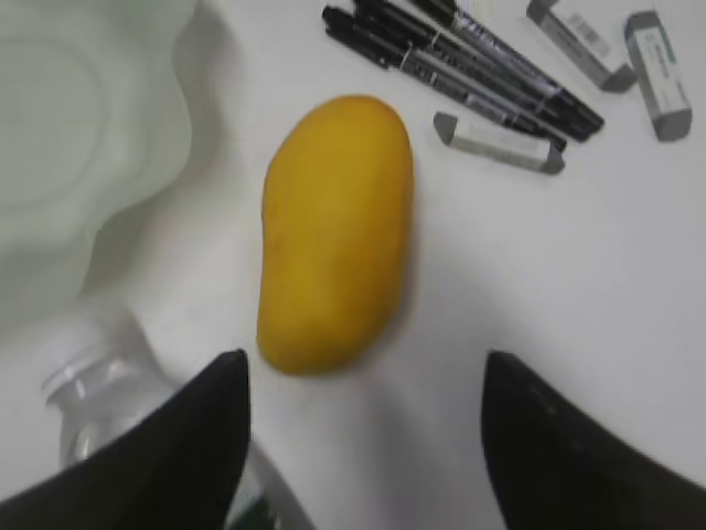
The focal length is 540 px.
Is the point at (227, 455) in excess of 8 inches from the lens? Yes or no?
No.
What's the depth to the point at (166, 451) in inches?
Approx. 3.1 inches.
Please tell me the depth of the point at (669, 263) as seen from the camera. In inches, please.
Approx. 10.0 inches.
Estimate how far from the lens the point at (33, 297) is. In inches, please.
Approx. 9.9 inches.
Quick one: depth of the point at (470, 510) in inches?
Approx. 9.1 inches.
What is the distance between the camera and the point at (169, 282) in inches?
Approx. 10.0 inches.
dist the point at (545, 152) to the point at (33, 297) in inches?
Approx. 9.7 inches.
